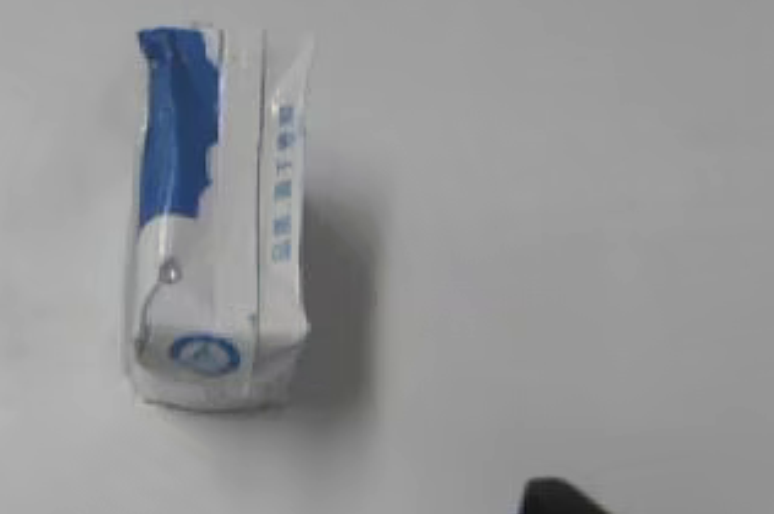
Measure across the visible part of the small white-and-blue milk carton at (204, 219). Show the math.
True span ≈ 3.3 cm
Edges: (128, 219), (302, 219)
Span in the image = 302 - 128 = 174 px
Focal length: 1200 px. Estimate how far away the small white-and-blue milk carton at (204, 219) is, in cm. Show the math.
Depth = focal length · true span / span in the image = 1200 · 3.3 / 174 = 22.8 cm
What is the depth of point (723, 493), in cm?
32.0
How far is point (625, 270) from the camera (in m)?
0.331
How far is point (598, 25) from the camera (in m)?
0.344
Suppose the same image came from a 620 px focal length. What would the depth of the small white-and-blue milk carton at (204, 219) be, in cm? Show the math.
Depth = focal length · true span / span in the image = 620 · 3.3 / 174 = 11.8 cm
